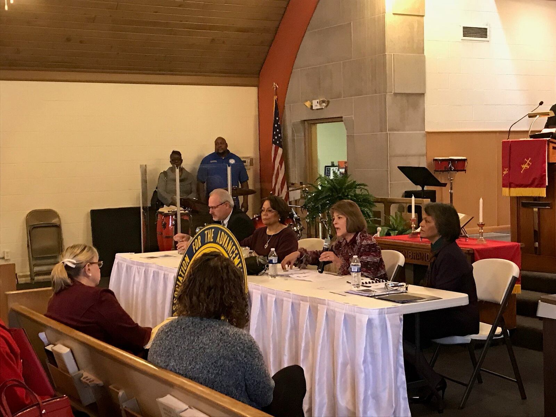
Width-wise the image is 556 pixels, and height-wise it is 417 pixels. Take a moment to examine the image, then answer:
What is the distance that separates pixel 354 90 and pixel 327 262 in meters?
4.41

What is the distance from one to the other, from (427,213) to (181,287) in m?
2.05

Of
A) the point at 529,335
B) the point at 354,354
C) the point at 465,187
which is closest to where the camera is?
the point at 354,354

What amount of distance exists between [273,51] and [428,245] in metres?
5.30

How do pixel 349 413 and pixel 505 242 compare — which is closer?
pixel 349 413

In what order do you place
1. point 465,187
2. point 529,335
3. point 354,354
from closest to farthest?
point 354,354 < point 529,335 < point 465,187

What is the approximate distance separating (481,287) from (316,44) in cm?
560

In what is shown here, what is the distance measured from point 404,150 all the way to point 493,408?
4.67 meters

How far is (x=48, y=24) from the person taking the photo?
8281 millimetres

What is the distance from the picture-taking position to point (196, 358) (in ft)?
8.05

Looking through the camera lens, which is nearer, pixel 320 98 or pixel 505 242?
pixel 505 242

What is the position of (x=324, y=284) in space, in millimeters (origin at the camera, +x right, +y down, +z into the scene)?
(278, 450, 4027)

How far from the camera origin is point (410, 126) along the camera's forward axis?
27.1 ft

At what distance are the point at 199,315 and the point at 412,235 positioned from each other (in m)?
3.79

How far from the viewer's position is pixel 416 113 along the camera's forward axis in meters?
8.29

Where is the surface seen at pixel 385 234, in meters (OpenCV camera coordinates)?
(1.07, 0.25, 6.71)

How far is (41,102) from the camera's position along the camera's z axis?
8773 mm

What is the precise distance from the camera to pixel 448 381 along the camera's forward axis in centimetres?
449

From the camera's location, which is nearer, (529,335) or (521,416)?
(521,416)

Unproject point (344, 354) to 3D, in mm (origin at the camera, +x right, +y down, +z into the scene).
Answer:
(334, 728, 3377)

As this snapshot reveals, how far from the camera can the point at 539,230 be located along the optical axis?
612 cm

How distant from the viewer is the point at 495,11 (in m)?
9.00

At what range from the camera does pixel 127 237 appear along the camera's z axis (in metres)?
9.19
